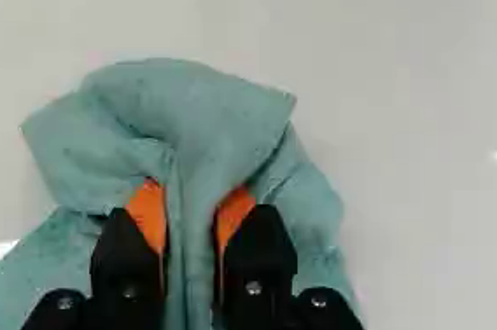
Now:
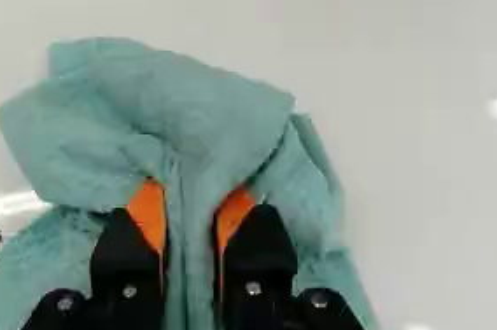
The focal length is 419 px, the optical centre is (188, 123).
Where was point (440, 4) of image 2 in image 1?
[440, 100]
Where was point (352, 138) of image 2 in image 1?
[359, 237]
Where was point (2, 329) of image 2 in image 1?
out of view
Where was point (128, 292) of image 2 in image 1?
moved
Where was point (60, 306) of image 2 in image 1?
on the gripper
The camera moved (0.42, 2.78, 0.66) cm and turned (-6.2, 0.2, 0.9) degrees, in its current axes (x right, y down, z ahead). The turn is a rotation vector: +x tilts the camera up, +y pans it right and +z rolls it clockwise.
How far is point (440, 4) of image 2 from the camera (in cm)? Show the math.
In image 1: (440, 100)
Lens distortion: small
Without the rotation = (440, 100) rotated by (6.2, -0.2, -0.9) degrees = (440, 50)
Disparity in y = 50 - 4 = 46 px
Pixels from centre = 50 - 123 = -73 px
Depth = (focal length * move down - pixels from centre * move ahead) / disparity = (419 * 2.78 - (-73) * 0.66) / 46 = (1164.82 - (-48.18)) / 46 = 1213 / 46 = 26.4 cm
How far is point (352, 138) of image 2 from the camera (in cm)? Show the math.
In image 1: (359, 237)
Lens distortion: small
Without the rotation = (359, 237) rotated by (6.2, -0.2, -0.9) degrees = (355, 187)
Disparity in y = 187 - 138 = 49 px
Pixels from centre = 187 - 123 = 64 px
Depth = (focal length * move down - pixels from centre * move ahead) / disparity = (419 * 2.78 - 64 * 0.66) / 49 = (1164.82 - 42.24) / 49 = 1122.58 / 49 = 22.9 cm
